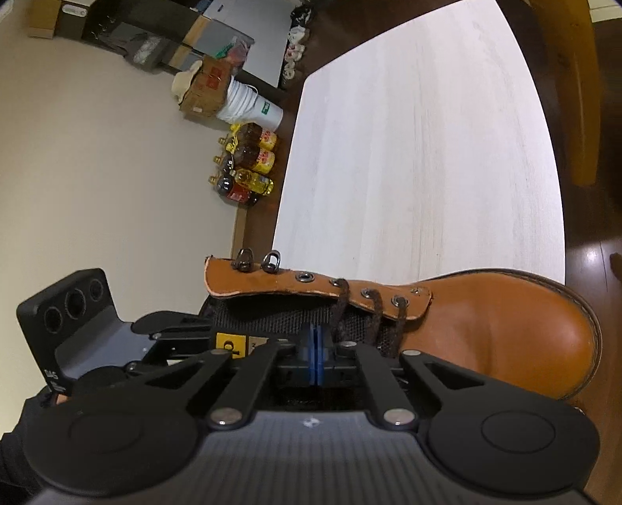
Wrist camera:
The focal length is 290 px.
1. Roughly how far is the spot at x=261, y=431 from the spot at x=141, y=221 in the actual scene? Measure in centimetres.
about 175.8 cm
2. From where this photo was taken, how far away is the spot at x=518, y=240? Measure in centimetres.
about 19.6 cm
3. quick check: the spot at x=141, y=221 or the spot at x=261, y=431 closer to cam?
the spot at x=261, y=431
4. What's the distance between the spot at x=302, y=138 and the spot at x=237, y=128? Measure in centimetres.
about 145.5 cm
